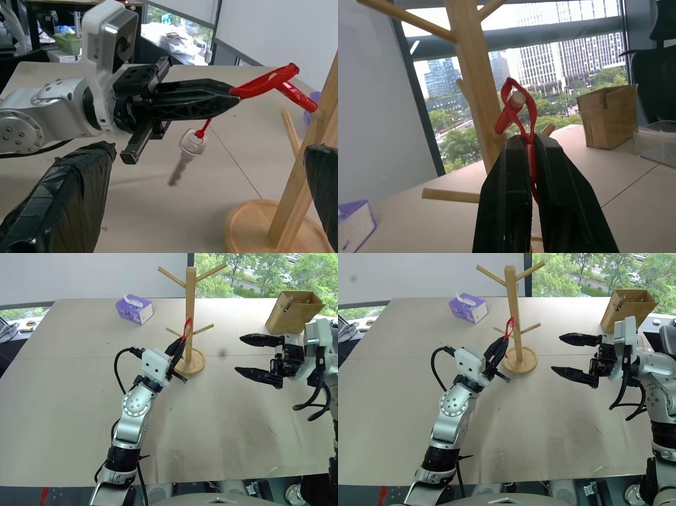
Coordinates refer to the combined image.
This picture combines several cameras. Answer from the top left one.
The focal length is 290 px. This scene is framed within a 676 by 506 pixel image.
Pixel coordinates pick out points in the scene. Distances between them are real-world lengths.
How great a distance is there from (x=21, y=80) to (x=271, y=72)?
60.9 cm

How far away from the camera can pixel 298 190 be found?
0.855 feet

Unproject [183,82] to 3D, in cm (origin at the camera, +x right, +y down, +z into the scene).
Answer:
(1.3, -3.7, 23.9)

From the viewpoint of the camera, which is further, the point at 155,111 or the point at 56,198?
the point at 155,111

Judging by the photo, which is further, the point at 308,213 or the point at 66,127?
the point at 308,213

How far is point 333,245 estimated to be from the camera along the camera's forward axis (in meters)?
0.082

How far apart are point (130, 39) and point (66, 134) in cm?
11.2

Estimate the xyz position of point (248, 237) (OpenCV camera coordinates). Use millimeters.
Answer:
(89, 124, 312)

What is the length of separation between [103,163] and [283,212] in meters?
0.243

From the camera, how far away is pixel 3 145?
0.279m

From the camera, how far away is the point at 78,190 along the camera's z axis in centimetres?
7.4

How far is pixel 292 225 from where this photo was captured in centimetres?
28.0

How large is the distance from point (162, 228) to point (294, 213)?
14.5 cm

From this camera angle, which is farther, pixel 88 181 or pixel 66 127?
pixel 66 127

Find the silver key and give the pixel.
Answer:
[183,151]

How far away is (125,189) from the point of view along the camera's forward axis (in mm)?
375

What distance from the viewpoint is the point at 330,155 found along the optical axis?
0.084 m

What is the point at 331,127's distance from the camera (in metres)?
0.226
